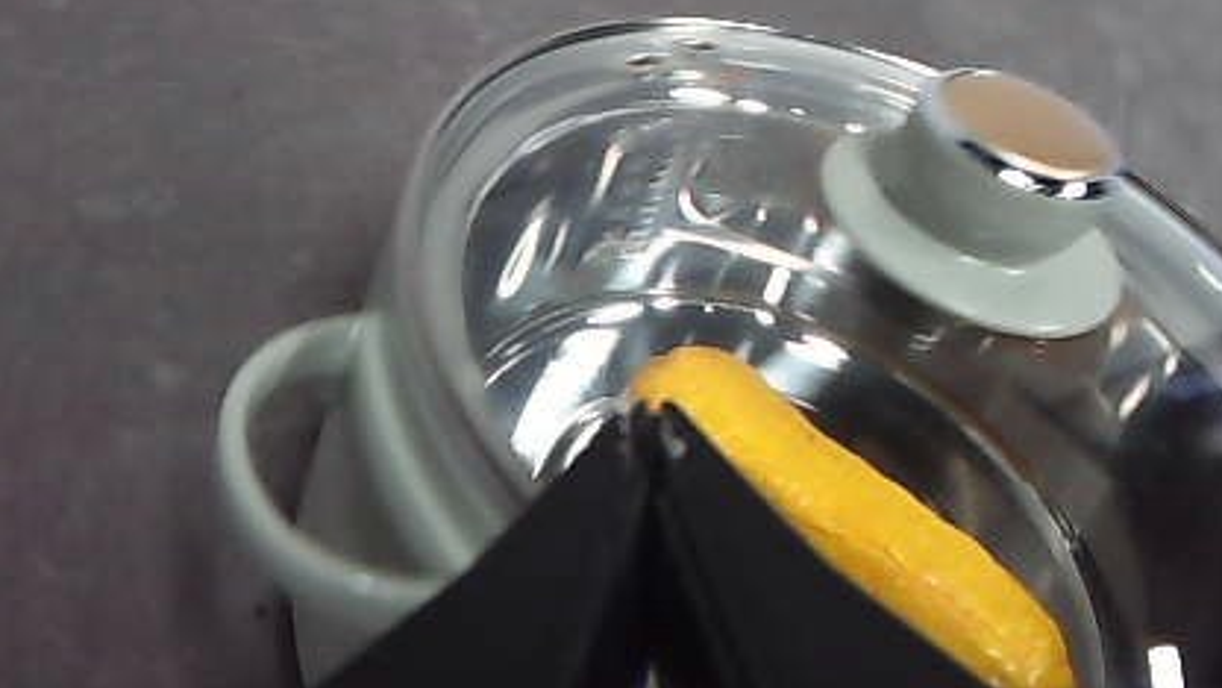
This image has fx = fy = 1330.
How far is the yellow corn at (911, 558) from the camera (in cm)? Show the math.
Physical size: about 12.3 cm
Endpoints: (654, 363), (1077, 685)
Size in pixels = sqrt((1077 - 654)^2 + (685 - 363)^2) = 532 px
Distance = focal length * physical size / size in pixels = 1330 * 12.3 / 532 = 30.8 cm
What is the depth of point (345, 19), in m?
0.597
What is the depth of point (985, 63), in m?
0.755
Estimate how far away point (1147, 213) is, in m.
0.372
